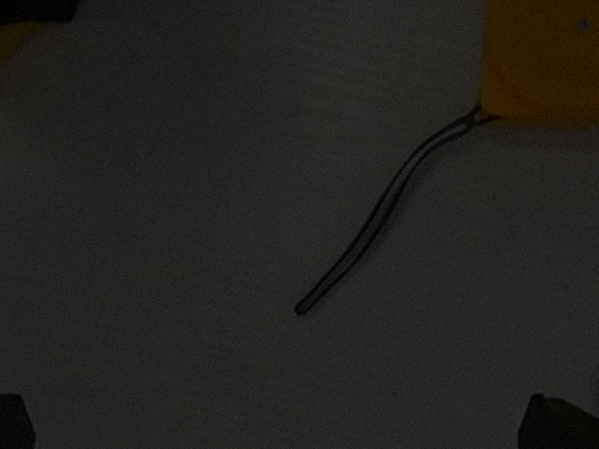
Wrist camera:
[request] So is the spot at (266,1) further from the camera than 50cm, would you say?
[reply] No
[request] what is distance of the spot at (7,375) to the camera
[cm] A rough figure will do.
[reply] 29cm
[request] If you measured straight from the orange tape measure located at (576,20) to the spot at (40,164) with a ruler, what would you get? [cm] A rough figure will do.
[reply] 18cm
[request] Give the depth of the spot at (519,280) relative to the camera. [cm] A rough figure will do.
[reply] 27cm
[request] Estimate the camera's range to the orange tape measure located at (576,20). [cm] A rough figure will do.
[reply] 25cm
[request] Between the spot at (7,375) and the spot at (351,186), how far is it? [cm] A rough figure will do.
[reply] 13cm
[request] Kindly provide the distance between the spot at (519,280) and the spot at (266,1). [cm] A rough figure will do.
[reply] 12cm
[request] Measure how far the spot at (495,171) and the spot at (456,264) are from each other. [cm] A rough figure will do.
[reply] 3cm
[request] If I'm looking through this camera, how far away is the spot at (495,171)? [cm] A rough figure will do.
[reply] 27cm
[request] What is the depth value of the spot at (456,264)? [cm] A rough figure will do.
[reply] 27cm
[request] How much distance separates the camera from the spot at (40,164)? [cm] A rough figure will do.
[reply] 30cm
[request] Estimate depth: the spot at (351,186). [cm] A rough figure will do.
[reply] 28cm
